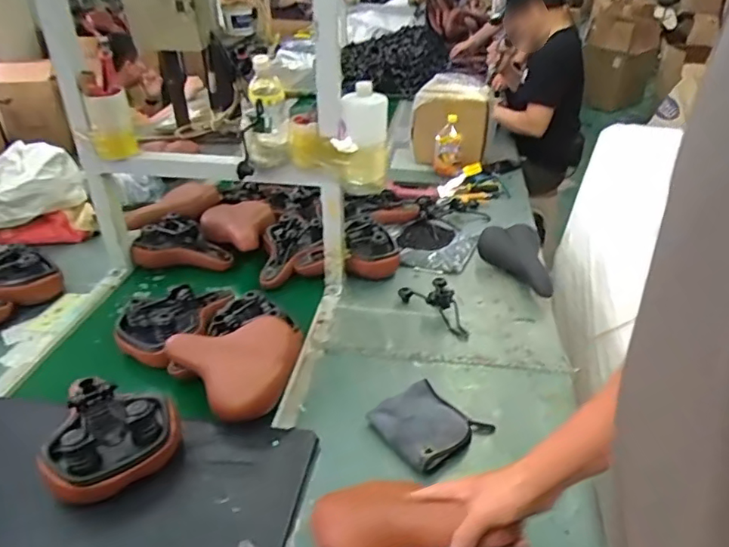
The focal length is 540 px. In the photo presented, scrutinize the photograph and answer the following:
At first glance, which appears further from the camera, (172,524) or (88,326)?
(88,326)

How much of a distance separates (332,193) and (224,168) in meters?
0.246

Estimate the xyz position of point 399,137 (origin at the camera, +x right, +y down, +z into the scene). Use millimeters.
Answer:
(145, -557, 2230)

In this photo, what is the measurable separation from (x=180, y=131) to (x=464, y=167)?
1193 millimetres

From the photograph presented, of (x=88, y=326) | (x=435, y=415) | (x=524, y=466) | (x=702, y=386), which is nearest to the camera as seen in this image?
(x=702, y=386)

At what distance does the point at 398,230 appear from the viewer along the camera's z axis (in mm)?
1476

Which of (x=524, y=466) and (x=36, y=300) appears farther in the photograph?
(x=36, y=300)

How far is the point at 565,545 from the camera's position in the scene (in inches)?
29.42

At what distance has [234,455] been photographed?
0.876 metres

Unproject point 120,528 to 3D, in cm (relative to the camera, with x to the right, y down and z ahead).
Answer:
(-34.3, 36.0, 78.7)

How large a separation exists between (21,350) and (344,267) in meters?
0.692

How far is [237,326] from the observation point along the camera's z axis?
1.042 meters

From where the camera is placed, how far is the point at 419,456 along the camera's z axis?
86.3cm

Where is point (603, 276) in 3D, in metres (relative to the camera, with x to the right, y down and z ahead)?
(0.593, 0.006, 1.316)

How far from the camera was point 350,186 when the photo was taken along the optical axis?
1.168 metres

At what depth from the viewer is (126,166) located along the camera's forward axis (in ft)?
4.190

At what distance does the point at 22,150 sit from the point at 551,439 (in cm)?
178.8

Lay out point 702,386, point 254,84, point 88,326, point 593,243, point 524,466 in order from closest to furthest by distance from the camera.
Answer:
point 702,386 < point 524,466 < point 254,84 < point 88,326 < point 593,243

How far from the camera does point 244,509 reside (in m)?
0.807

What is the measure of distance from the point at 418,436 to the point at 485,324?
0.364m

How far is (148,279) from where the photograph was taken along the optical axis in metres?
1.370

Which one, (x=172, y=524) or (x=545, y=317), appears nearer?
(x=172, y=524)

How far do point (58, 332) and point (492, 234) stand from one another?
1.020 metres
